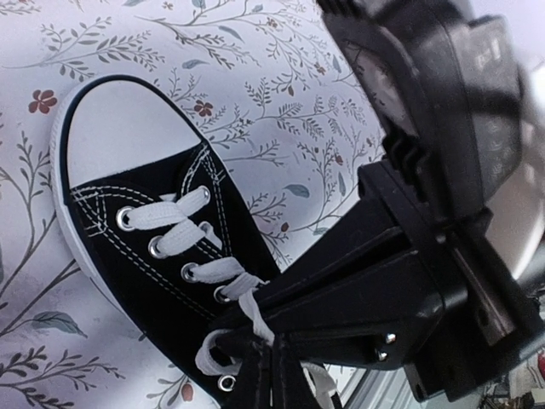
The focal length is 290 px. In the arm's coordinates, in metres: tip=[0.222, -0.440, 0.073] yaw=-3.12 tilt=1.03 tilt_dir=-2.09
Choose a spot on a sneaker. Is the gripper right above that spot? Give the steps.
Sneaker: pixel (157, 225)
Going straight down, the gripper lands at: (270, 347)
Offset right in the image: about -0.037 m
Offset up in the image: about 0.043 m
Image right, in the arm's axes = (cos(yaw), sin(yaw)) = (cos(-3.12), sin(-3.12)) = (-1.000, -0.022)
Image up, in the arm's axes = (-sin(yaw), cos(yaw)) = (0.022, -1.000)
Move = offset right * image right + offset up * image up = -0.037 * (-1.000, -0.022) + 0.043 * (0.022, -1.000) = (0.038, -0.042) m
Target = tip + move = (0.222, -0.440) + (0.038, -0.042) = (0.260, -0.482) m
Length of the move = sqrt(0.038^2 + (-0.042)^2) = 0.057 m
Lined up (within 0.02 m)? 0.057 >= 0.02, so no
